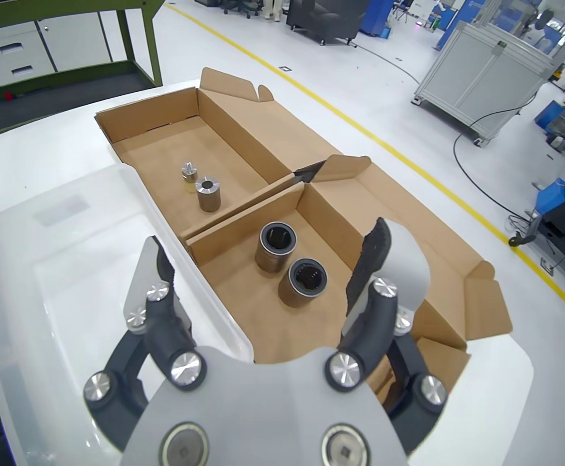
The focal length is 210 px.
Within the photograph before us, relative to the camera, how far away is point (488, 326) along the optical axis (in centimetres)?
26.0

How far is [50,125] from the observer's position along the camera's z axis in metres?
0.43

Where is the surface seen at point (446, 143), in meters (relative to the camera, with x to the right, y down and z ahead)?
(1.751, -0.827, 2.071)

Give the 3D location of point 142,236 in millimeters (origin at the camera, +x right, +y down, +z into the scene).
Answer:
(-211, 21, 332)

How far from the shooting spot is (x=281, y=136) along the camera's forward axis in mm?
463

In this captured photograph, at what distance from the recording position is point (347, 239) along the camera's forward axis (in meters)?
0.34

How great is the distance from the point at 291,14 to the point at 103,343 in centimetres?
452.5

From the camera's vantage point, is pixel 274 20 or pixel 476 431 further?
pixel 274 20

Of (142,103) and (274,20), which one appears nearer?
(142,103)

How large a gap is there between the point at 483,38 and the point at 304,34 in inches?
99.31

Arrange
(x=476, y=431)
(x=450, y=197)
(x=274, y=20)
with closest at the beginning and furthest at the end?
1. (x=476, y=431)
2. (x=450, y=197)
3. (x=274, y=20)

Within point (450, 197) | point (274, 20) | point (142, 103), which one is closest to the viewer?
point (142, 103)

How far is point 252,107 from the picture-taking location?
543 mm

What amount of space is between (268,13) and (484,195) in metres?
4.21

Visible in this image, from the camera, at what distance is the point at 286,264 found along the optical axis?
1.122 feet

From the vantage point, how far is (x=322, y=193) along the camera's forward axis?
0.35 metres

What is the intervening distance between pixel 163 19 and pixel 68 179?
3.51 metres

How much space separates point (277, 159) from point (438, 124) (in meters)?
2.88

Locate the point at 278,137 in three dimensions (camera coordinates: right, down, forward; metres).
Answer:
(0.005, -0.184, 0.451)

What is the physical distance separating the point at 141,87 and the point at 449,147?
2.60 meters

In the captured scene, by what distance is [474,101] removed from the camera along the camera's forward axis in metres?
2.06

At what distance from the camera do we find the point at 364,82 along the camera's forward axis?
2.56 metres

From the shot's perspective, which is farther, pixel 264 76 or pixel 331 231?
pixel 264 76
